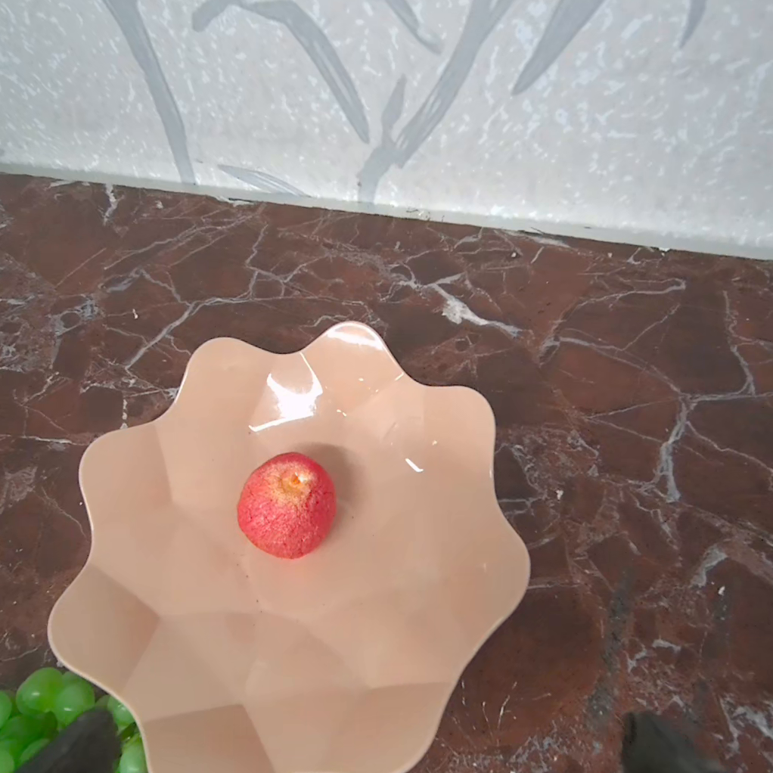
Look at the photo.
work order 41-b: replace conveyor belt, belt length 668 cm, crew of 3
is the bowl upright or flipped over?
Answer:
upright
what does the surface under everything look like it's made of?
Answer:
it looks like brown marble or a marble-patterned material with pale veins.
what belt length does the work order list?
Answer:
668 cm
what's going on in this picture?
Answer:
a small reddish-pink fruit sits in a wavy-edged peach bowl on a dark brown marbled surface, with some green grapes at the lower left and a pale patterned wall behind.
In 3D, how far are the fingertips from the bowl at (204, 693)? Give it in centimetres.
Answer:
20.4
